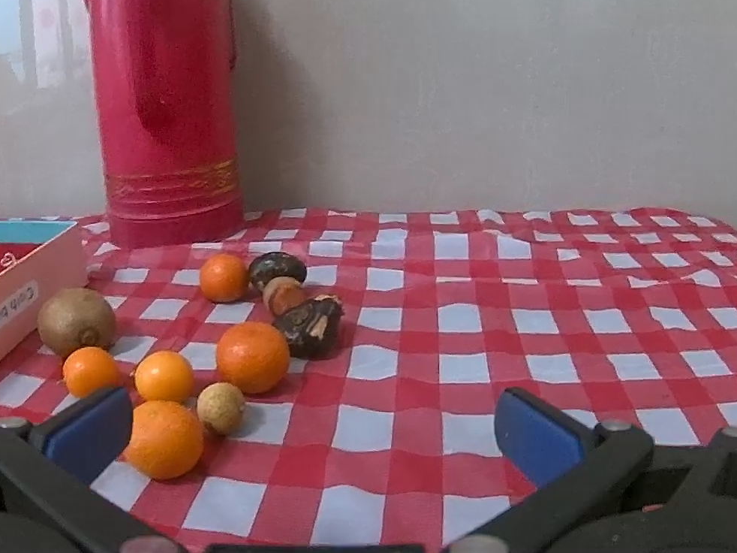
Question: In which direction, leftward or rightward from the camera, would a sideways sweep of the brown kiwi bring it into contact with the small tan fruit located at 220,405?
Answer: Rightward

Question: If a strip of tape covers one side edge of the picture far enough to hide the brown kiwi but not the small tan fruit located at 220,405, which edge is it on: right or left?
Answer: Left

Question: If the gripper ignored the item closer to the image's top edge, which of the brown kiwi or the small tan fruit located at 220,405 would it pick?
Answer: The small tan fruit

